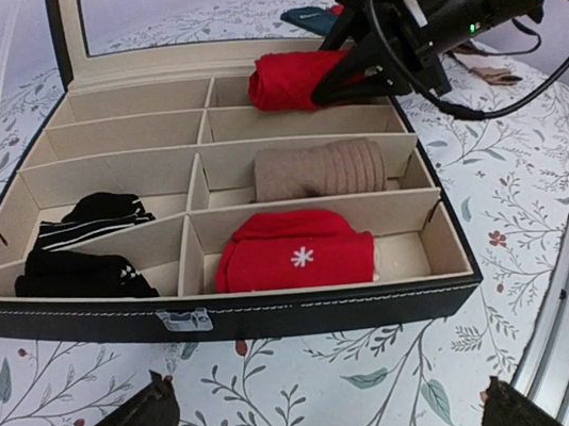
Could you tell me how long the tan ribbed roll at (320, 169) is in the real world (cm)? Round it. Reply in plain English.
Somewhere around 9 centimetres.
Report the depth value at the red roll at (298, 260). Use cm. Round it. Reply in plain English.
It's 20 centimetres away.
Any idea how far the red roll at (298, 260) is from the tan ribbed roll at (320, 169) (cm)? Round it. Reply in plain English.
Around 6 centimetres.
